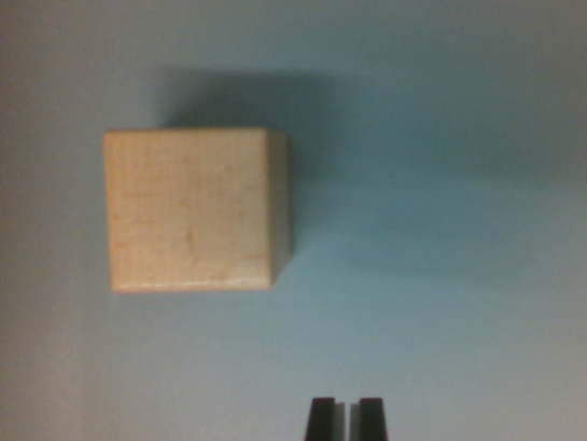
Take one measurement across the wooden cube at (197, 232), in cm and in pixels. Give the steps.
Real span ≈ 4.3 cm
Opposite edges: (195, 130), (199, 289)
Span in the image = sqrt((199 - 195)^2 + (289 - 130)^2) = 159 px
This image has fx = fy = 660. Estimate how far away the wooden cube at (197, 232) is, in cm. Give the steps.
Distance from the camera = focal length * real span / span in the image = 660 * 4.3 / 159 = 17.8 cm
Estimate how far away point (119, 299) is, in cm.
22.3
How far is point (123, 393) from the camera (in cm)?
22.5
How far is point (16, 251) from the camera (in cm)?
22.2
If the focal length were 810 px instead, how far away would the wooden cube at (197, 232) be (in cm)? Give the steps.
Distance from the camera = focal length * real span / span in the image = 810 * 4.3 / 159 = 21.9 cm
